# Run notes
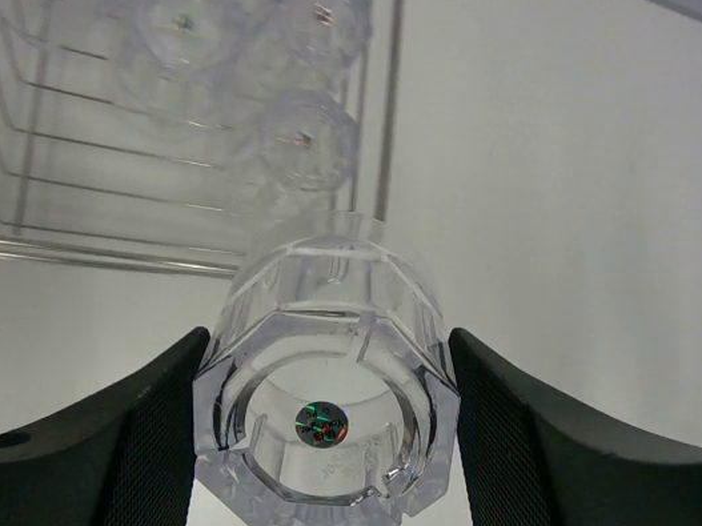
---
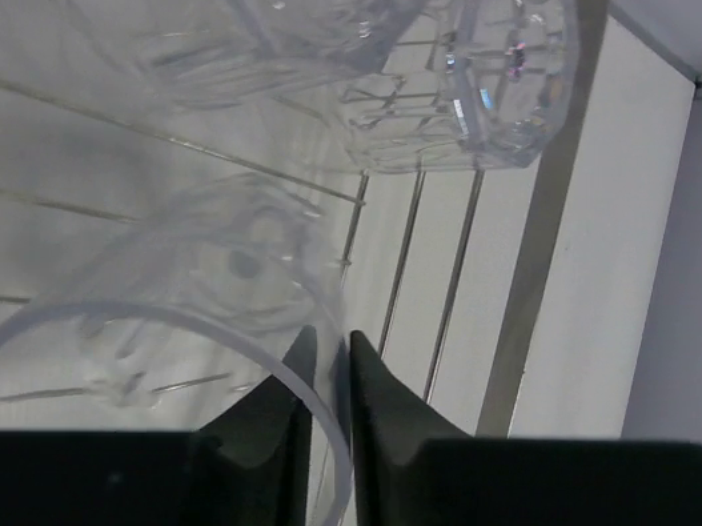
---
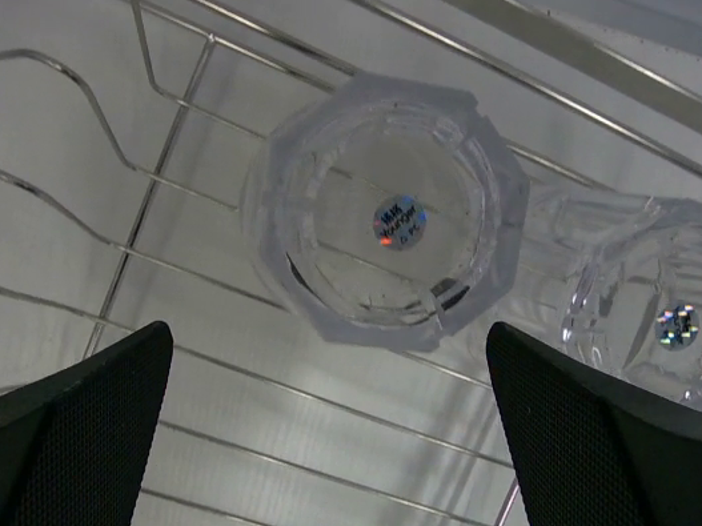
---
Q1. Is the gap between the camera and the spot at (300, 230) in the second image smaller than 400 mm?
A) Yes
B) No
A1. A

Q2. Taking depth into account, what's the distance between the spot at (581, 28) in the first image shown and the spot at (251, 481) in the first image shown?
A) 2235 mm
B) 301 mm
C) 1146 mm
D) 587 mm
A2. D

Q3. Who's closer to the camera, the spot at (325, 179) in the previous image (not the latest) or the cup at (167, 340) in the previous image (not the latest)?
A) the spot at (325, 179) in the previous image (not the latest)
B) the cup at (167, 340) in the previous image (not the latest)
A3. B

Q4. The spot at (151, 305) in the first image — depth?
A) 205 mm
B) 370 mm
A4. B

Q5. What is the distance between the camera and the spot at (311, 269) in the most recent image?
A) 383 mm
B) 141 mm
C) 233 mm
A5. C

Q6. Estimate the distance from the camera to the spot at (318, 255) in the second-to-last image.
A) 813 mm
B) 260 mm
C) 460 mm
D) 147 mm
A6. B

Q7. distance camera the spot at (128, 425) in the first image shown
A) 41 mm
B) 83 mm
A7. B

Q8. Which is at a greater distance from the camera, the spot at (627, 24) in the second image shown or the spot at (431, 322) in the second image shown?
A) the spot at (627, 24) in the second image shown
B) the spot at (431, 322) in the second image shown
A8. A

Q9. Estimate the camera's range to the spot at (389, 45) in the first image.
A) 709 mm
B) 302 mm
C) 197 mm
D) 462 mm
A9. D

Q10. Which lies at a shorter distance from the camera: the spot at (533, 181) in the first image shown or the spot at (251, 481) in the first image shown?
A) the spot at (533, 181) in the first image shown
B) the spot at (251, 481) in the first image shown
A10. B

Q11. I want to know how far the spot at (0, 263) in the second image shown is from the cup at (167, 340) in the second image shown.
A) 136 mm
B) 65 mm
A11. B

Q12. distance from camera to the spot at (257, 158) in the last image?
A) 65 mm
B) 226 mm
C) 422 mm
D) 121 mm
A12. B

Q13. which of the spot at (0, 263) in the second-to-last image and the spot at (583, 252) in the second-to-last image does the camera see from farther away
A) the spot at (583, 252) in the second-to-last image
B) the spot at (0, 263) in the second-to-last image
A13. A

